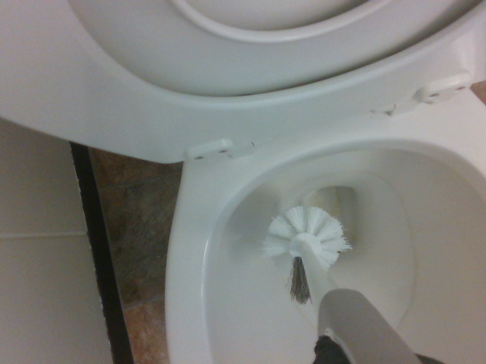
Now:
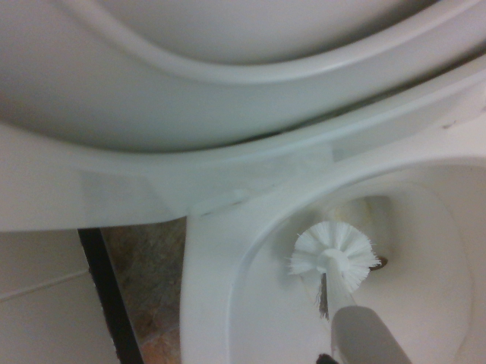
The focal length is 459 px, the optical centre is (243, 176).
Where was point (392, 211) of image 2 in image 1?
[356, 201]
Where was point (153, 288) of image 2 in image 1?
[142, 260]
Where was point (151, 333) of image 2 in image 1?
[136, 300]
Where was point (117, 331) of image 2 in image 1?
[106, 291]
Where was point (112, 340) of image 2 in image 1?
[100, 298]
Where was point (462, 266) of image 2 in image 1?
[409, 248]
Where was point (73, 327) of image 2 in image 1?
[69, 278]
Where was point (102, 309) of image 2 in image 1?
[95, 269]
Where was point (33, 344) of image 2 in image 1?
[36, 282]
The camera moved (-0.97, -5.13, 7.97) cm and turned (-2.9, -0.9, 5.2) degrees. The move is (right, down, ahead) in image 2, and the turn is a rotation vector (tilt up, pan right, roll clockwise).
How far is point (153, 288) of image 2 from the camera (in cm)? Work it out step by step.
In image 1: (142, 260)
Lens distortion: small
Corrected for the turn = (142, 260) rotated by (2.9, 0.9, -5.2) degrees = (157, 244)
Disparity in y = 244 - 288 = -44 px
Pixels from centre = 244 - 176 = 68 px
Depth = (focal length * move down - pixels from centre * move ahead) / disparity = (459 * (-5.13) - 68 * 7.97) / (-44) = (-2354.67 - 541.96) / (-44) = -2896.63 / (-44) = 65.8 cm
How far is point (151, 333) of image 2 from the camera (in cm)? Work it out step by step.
In image 1: (136, 300)
Lens distortion: small
Corrected for the turn = (136, 300) rotated by (2.9, 0.9, -5.2) degrees = (155, 284)
Disparity in y = 284 - 333 = -49 px
Pixels from centre = 284 - 176 = 108 px
Depth = (focal length * move down - pixels from centre * move ahead) / disparity = (459 * (-5.13) - 108 * 7.97) / (-49) = (-2354.67 - 860.76) / (-49) = -3215.43 / (-49) = 65.6 cm
